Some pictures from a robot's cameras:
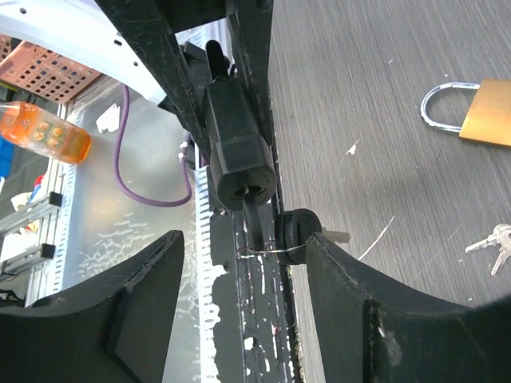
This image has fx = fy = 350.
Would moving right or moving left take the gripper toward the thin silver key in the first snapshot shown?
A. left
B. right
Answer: B
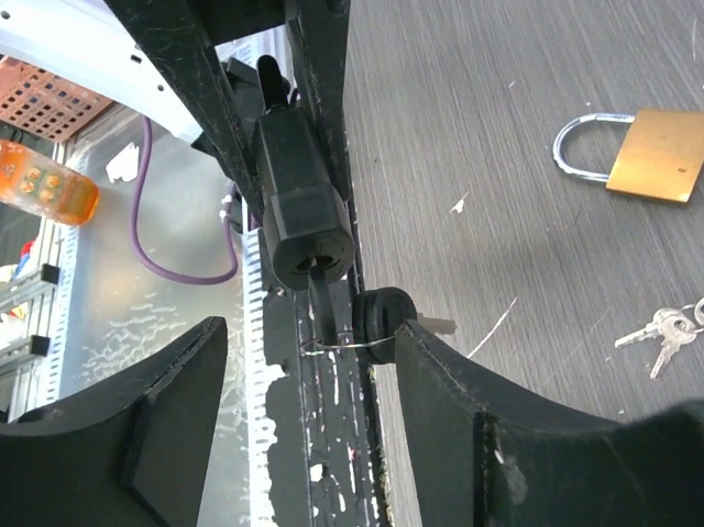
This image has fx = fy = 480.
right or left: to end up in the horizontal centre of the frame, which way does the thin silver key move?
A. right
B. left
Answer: B
